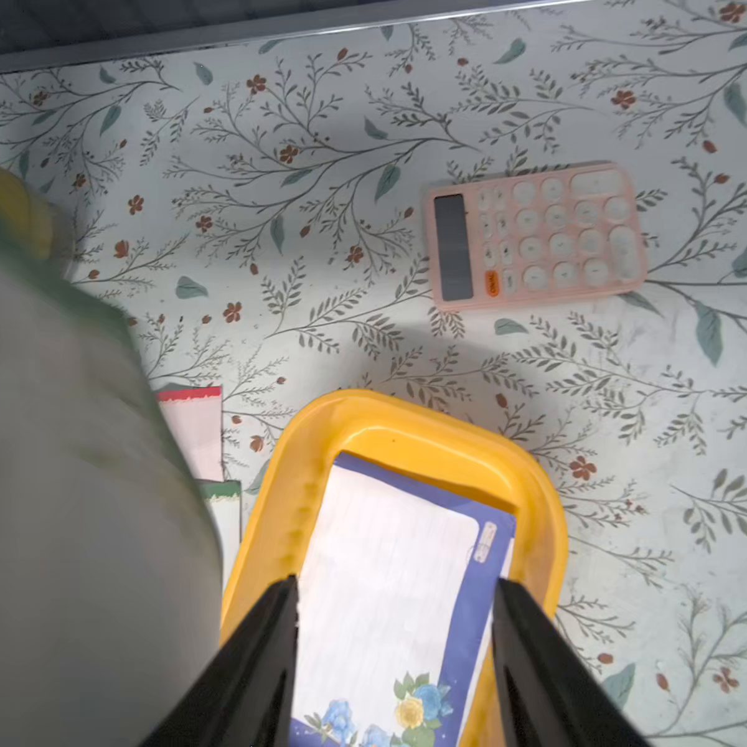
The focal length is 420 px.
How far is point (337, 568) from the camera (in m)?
0.274
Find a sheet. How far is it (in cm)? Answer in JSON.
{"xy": [388, 573], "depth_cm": 26.8}
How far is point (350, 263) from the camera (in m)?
0.323
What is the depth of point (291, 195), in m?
0.342
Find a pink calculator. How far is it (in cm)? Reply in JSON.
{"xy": [535, 236], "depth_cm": 28.6}
